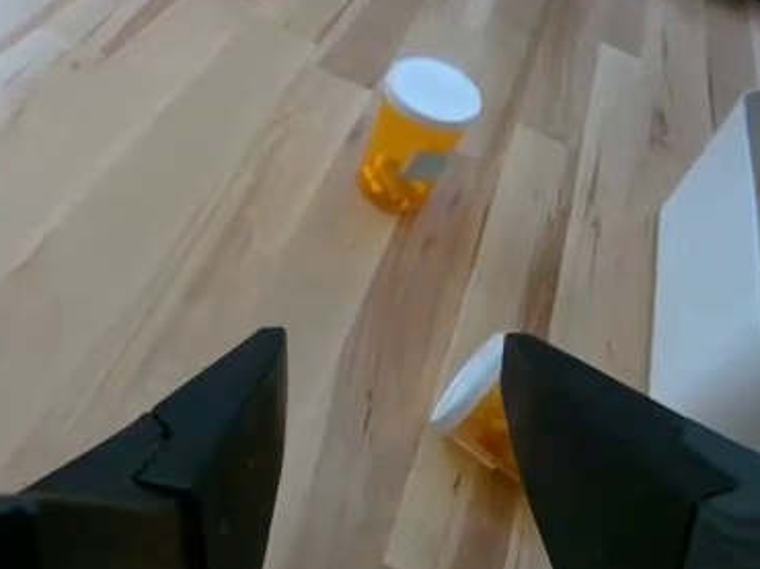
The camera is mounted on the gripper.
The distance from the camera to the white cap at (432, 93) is 30.4 centimetres.
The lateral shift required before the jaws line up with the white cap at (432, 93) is 2.9 centimetres right.
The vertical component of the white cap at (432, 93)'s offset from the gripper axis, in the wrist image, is 2.0 centimetres up.
